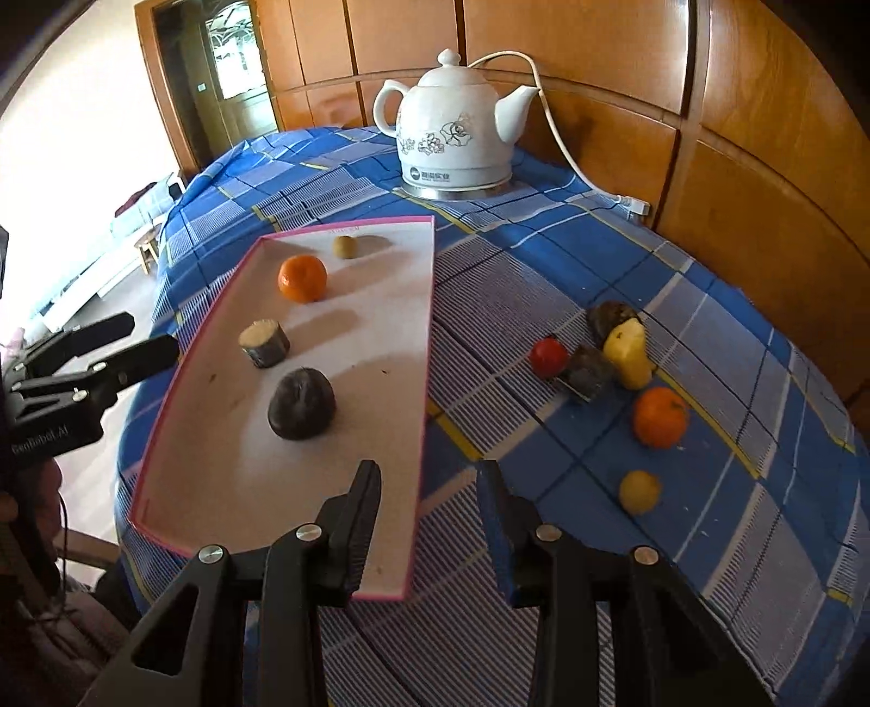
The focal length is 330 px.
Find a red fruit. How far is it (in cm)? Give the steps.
Location: (548, 357)
Opposite edges: (533, 373), (562, 344)
Apparent size = √((562 − 533)² + (373 − 344)²) = 41 px
Physical size ≈ 2.6 cm
Distance from the camera = focal length × physical size / apparent size = 330 × 2.6 / 41 = 20.9 cm
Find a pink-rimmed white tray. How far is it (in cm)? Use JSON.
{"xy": [424, 348], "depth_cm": 22.5}
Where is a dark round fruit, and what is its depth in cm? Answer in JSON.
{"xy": [300, 403], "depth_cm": 18.0}
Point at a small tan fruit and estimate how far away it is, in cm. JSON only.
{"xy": [346, 246], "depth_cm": 29.3}
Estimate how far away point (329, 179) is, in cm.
42.2
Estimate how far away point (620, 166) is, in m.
0.323
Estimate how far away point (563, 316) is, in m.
0.246
